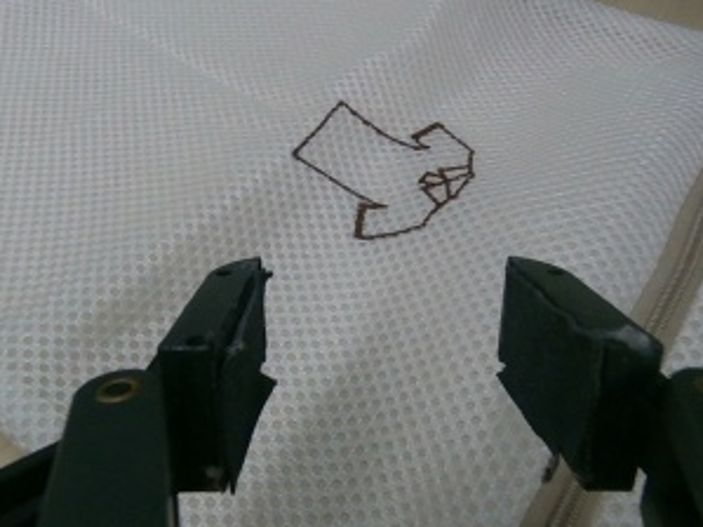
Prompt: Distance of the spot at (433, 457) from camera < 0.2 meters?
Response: Yes

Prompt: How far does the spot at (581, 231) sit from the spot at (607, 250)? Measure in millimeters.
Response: 11 millimeters

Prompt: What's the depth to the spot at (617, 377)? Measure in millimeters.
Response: 70 millimeters

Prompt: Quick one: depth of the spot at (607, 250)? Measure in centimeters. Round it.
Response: 18 centimeters

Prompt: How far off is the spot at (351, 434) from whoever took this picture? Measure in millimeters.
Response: 141 millimeters

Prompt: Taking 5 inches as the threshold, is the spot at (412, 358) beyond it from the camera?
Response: Yes

